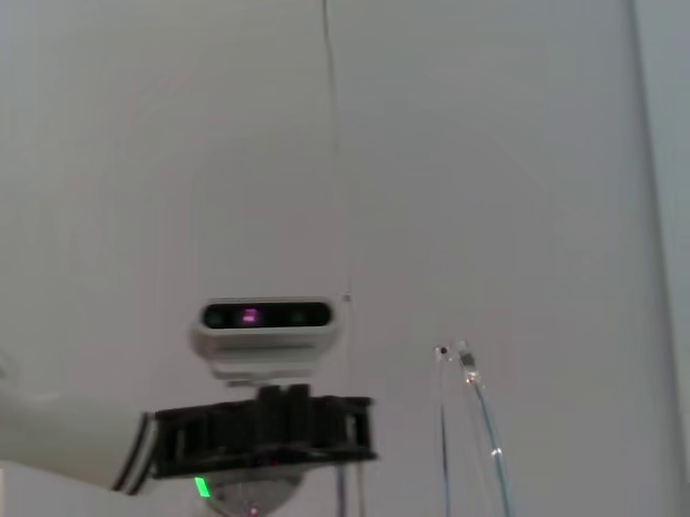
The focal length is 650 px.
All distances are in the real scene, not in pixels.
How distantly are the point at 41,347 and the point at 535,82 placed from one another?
2.079ft

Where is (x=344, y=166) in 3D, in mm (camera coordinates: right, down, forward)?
(-9, -109, 754)

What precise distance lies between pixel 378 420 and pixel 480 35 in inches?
18.18

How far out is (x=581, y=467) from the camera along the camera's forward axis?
767 millimetres

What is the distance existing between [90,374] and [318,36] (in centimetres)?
45.7

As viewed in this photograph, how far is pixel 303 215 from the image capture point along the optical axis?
75.0 centimetres

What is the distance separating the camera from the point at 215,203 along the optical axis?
741 millimetres

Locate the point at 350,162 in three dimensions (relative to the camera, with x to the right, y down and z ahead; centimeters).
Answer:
(-0.1, -11.4, 75.5)

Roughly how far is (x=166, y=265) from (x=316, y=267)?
0.168 meters

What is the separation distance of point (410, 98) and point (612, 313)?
349 millimetres

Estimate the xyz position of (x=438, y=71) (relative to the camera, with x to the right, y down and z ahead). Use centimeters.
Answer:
(10.0, -21.9, 76.1)

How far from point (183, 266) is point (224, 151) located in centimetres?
13.9

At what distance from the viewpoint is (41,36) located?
2.394 feet

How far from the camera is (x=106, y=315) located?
2.384 feet

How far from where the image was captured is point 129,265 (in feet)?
2.399

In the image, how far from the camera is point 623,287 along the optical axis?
2.560 feet

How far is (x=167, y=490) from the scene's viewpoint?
2.378ft

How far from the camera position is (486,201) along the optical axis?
0.769 meters
